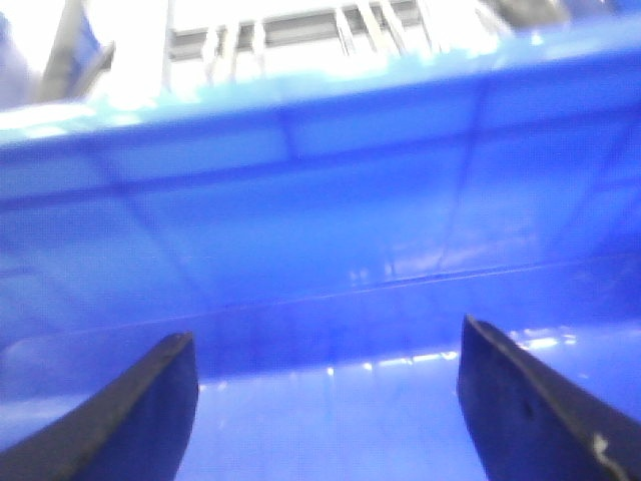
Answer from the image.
(1) Which is nearer to the camera, would you say: the surface at x=606, y=327 or the surface at x=233, y=98?
Solution: surface at x=233, y=98
(2) what depth is the surface at x=311, y=99 at
Measure in meters. Round it. Digits only.
Solution: 0.18
(3) The surface at x=30, y=174 further away than the surface at x=235, y=335?
Solution: no
